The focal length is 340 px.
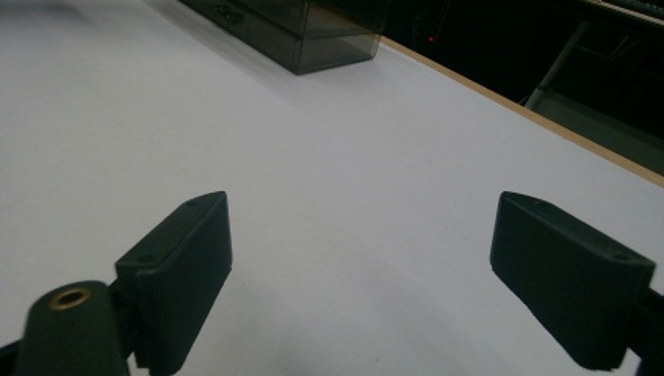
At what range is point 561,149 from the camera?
35.5 centimetres

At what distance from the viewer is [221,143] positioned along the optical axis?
23.0cm

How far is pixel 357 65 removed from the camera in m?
0.403

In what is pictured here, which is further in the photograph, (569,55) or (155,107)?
(569,55)

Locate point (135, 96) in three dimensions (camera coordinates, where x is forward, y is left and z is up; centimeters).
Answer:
(24.8, 14.4, 6.7)

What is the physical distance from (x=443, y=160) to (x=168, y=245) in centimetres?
24.9

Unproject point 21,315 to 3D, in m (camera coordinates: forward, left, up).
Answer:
(0.123, 0.113, -0.046)

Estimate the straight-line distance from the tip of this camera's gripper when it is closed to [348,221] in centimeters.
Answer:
9.1

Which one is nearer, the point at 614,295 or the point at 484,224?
the point at 614,295

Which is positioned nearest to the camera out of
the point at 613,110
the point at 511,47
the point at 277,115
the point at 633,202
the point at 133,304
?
the point at 133,304

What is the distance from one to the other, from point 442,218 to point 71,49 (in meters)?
0.321

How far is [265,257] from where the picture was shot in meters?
0.169

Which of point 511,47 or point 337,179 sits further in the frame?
point 511,47

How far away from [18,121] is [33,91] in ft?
0.120

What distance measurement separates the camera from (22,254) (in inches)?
5.57

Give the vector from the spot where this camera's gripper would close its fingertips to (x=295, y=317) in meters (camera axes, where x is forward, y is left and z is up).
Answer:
(0.037, 0.025, -0.050)

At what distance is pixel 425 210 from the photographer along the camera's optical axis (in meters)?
0.226

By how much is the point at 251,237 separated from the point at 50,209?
0.310 ft

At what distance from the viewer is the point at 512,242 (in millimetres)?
92

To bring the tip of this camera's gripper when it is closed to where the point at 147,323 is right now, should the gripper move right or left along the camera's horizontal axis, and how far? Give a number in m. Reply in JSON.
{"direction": "left", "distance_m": 0.042}

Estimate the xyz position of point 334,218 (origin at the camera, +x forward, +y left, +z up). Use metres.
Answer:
(0.201, -0.002, -0.018)

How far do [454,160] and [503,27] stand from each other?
1.721m

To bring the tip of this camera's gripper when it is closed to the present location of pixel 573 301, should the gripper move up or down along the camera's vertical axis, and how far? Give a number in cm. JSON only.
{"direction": "down", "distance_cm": 1.8}

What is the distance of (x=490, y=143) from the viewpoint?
327mm

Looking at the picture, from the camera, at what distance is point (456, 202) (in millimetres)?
242

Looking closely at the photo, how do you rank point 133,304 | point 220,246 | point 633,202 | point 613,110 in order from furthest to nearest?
point 613,110, point 633,202, point 220,246, point 133,304

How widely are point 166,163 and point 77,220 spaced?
5.7 cm
